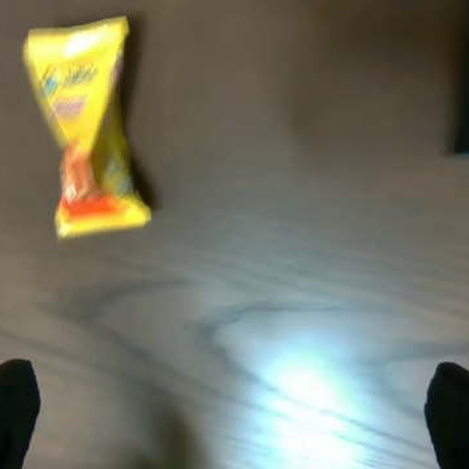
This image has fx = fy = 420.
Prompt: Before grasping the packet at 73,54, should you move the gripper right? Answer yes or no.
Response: No.

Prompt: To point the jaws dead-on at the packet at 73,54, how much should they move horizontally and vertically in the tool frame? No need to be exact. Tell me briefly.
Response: The gripper should go 9 centimeters left and 6 centimeters up.

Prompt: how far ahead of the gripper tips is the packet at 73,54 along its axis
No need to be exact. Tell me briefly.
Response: About 20 centimeters.

